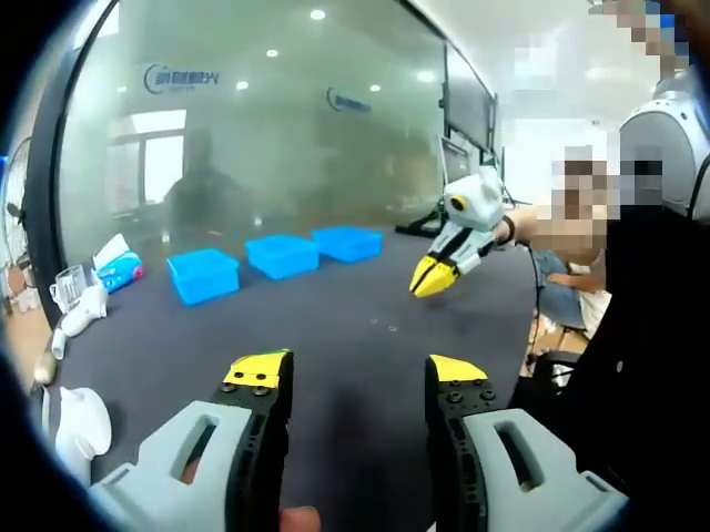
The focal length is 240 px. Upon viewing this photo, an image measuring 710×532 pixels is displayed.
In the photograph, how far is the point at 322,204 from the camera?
2.701 ft

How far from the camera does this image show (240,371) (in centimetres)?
8.1

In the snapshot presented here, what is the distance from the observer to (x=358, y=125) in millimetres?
842

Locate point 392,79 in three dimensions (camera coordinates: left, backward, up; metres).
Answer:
(-0.144, -0.890, 0.866)

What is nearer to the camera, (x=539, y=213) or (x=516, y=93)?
(x=539, y=213)

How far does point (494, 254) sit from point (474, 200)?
1.493 feet

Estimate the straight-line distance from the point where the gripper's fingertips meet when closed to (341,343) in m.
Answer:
0.15

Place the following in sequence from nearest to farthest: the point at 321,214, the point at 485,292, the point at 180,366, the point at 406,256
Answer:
the point at 180,366
the point at 485,292
the point at 406,256
the point at 321,214

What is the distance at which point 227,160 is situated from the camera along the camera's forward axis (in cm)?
54.2

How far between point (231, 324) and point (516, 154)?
8.364 feet

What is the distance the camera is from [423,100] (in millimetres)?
1092

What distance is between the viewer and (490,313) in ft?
1.04

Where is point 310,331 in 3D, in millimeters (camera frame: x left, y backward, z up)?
(65, -278, -91)

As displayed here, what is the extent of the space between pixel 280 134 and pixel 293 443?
75.6cm

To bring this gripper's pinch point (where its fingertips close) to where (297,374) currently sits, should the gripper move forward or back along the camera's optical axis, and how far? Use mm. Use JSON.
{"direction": "forward", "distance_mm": 83}

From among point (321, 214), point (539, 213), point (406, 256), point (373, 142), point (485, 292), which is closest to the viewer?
point (539, 213)

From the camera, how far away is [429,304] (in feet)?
1.16

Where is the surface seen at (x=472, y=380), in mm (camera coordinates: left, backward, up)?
(-44, -77, -49)

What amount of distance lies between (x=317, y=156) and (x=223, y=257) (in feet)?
1.67

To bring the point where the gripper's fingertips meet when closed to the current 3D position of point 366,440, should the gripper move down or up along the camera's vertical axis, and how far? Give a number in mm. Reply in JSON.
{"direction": "down", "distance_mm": 86}

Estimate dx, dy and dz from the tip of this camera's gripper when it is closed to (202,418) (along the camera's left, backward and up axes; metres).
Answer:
(0.051, 0.074, -0.003)

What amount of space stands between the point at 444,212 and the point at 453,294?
0.55 m

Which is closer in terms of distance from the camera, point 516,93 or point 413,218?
point 413,218

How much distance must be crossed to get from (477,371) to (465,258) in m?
0.23

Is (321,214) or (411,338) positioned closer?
(411,338)

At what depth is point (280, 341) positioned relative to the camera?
254 mm

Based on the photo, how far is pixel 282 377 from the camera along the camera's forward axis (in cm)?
8.5
